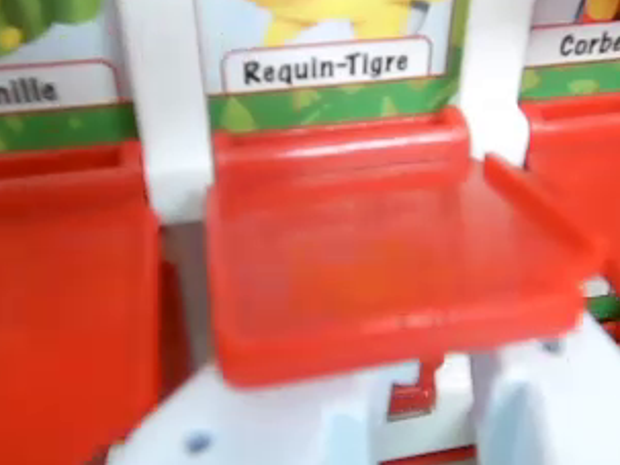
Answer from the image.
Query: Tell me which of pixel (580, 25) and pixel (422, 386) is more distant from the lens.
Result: pixel (422, 386)
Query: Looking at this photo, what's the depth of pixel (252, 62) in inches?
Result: 2.7
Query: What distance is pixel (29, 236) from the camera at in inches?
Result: 2.5
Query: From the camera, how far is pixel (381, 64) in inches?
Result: 2.8
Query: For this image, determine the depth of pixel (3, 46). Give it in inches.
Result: 2.6
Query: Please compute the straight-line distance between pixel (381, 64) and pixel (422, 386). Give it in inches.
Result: 1.8
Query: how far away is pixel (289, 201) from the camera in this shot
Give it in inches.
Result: 2.6
